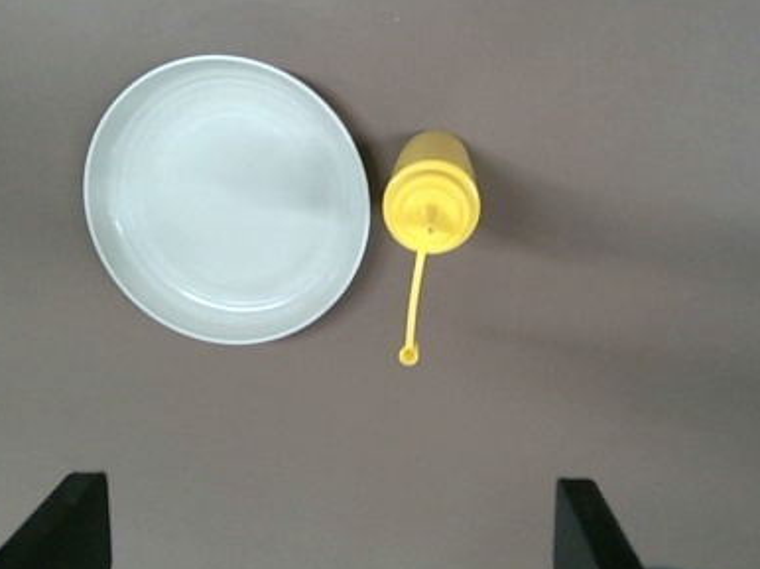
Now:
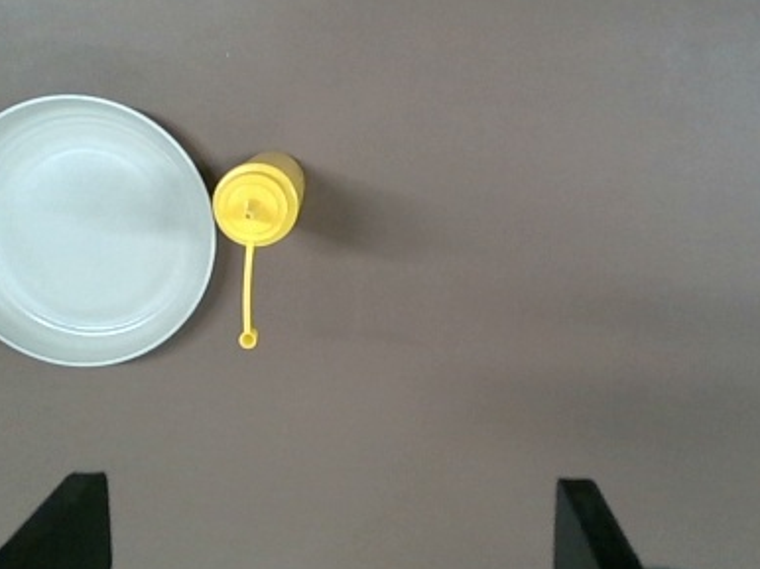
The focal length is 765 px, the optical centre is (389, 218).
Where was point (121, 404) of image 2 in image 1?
[255, 382]
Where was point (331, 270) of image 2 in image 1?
[491, 266]
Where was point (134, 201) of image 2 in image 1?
[285, 174]
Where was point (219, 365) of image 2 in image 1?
[361, 352]
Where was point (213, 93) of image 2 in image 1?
[378, 61]
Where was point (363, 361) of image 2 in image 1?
[515, 366]
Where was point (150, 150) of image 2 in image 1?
[306, 121]
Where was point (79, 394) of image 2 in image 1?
[214, 367]
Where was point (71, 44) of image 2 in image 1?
out of view
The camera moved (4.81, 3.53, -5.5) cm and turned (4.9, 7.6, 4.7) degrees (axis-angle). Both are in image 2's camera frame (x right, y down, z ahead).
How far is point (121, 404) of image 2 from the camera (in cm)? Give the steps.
Match in image 1: (255, 382)
Lens distortion: small
With the camera's turn undone = (255, 382) rotated by (-4.9, -7.6, -4.7) degrees = (161, 474)
Parallax in y = 474 - 404 = 70 px
Pixels from centre = 474 - 218 = 256 px
Depth = (focal length · move down - pixels from centre · move ahead) / parallax = (765 · 3.53 - 256 · (-5.5)) / 70 = (2700.45 - (-1408)) / 70 = 4108.45 / 70 = 58.7 cm
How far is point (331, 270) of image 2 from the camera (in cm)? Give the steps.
Match in image 1: (491, 266)
Lens distortion: small
With the camera's turn undone = (491, 266) rotated by (-4.9, -7.6, -4.7) degrees = (396, 327)
Parallax in x = 396 - 331 = 65 px
Pixels from centre = 396 - 389 = 7 px
Depth = (focal length · move right - pixels from centre · move ahead) / parallax = (765 · 4.81 - 7 · (-5.5)) / 65 = (3679.65 - (-38.5)) / 65 = 3718.15 / 65 = 57.2 cm
